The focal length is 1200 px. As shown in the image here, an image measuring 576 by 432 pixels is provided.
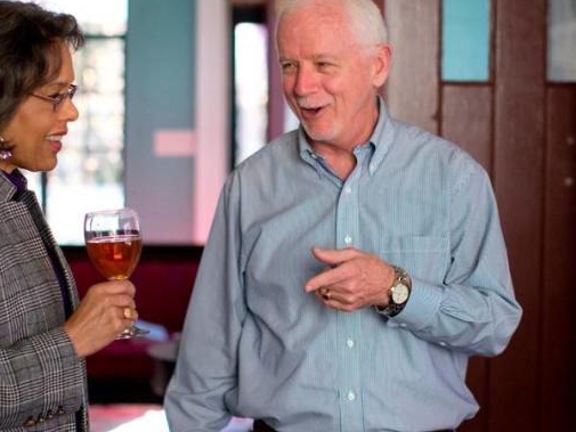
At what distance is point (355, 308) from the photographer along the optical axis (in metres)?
1.87

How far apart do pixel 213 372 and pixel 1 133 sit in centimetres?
63

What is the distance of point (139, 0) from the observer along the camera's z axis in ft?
27.8

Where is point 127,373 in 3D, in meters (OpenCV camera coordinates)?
(-0.88, 0.86, 6.59)

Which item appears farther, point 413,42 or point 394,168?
point 413,42

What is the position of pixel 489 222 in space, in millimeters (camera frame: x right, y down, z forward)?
(353, 12, 2104)

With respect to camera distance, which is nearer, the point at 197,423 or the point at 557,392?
the point at 197,423

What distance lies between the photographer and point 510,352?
11.5ft

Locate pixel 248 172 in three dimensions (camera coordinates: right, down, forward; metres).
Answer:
(-0.07, -0.08, 2.19)

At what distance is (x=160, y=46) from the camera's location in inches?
334

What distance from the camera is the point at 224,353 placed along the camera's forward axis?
2169 millimetres

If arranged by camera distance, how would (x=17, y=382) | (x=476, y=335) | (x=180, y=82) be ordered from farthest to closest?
(x=180, y=82)
(x=476, y=335)
(x=17, y=382)

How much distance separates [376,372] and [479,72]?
1.65 meters

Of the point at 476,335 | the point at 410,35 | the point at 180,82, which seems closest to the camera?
the point at 476,335

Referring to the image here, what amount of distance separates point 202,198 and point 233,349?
627cm

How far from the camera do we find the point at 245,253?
7.07ft

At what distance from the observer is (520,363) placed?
138 inches

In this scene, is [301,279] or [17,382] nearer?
[17,382]

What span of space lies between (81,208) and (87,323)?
738cm

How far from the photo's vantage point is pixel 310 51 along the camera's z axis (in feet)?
6.66

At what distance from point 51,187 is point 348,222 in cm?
721

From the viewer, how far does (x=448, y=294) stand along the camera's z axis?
6.54 ft

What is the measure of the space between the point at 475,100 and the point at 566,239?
1.59 ft
